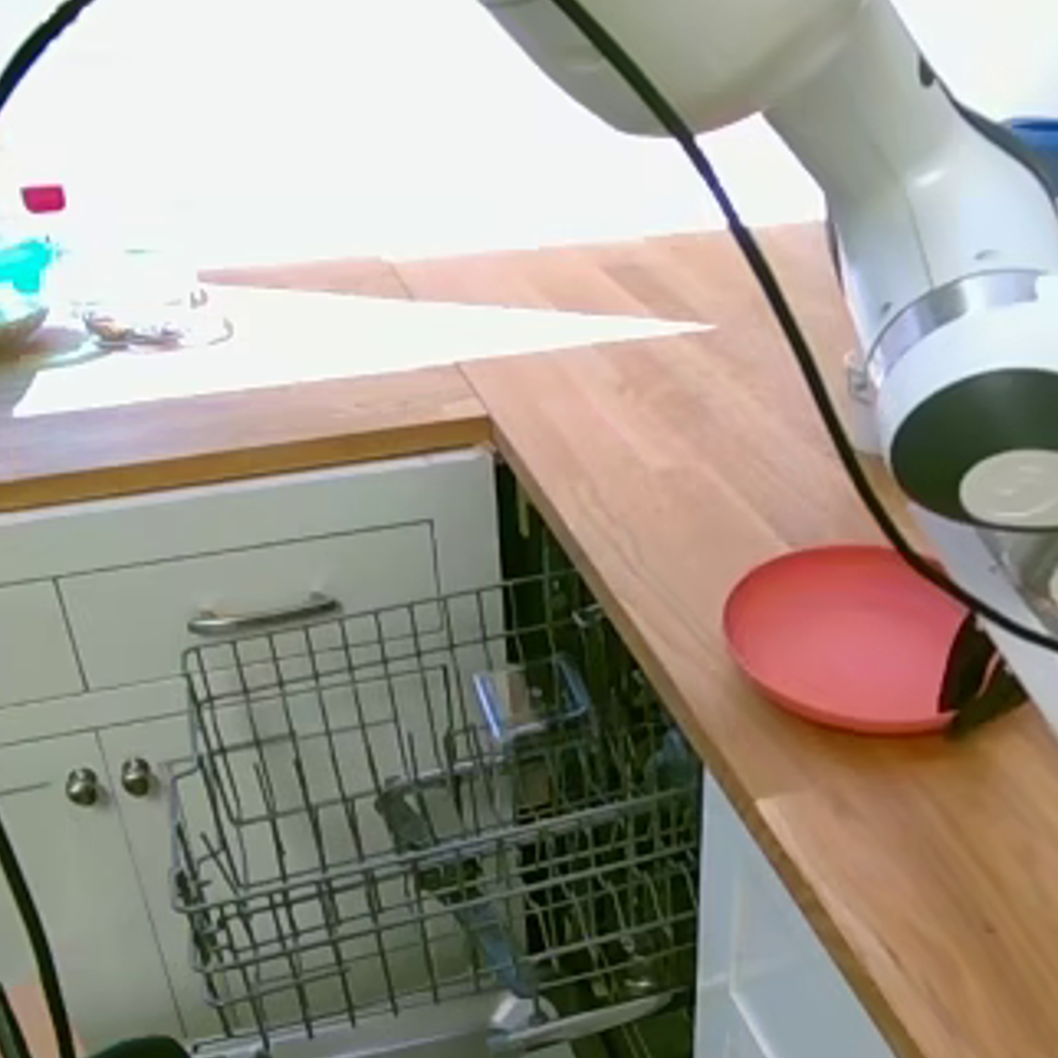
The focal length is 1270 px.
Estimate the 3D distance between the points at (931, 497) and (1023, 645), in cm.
17.4
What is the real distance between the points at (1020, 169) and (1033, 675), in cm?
24.6
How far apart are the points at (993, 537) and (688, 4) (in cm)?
38.8
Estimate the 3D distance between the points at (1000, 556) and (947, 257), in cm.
19.5
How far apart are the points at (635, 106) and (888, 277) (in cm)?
19.5
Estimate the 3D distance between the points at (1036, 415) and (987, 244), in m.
0.081
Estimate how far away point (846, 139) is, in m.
0.501
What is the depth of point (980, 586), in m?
0.674
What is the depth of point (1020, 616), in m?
0.650
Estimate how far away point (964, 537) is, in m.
0.677
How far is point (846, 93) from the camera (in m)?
0.480
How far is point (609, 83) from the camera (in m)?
0.348
